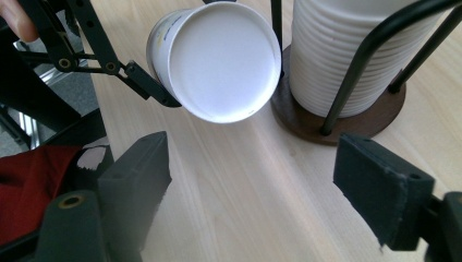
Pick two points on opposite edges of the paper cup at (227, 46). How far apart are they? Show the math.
Physical span ~ 5.2 cm
Endpoints: (175, 98), (260, 16)
Span in pixels = sqrt((260 - 175)**2 + (98 - 16)**2) = 118 px
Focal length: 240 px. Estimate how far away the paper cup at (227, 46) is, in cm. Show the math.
Depth = focal length * physical span / span in pixels = 240 * 5.2 / 118 = 10.6 cm
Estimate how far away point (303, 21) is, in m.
0.123
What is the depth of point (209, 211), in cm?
19.4
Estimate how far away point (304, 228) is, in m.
0.176
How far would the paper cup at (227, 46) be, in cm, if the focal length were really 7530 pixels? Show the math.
Depth = focal length * physical span / span in pixels = 7530 * 5.2 / 118 = 331.8 cm
